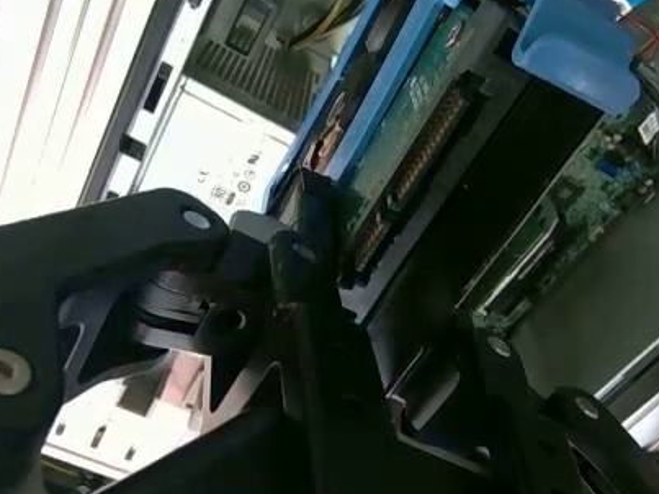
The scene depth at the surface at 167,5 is 29 cm.
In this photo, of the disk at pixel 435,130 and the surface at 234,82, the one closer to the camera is the disk at pixel 435,130.
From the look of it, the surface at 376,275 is 12 cm from the camera.
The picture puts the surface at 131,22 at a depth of 29 cm.
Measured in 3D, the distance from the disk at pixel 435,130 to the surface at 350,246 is 3 cm.
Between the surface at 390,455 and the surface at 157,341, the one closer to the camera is the surface at 390,455.
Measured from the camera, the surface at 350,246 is 13 cm away.
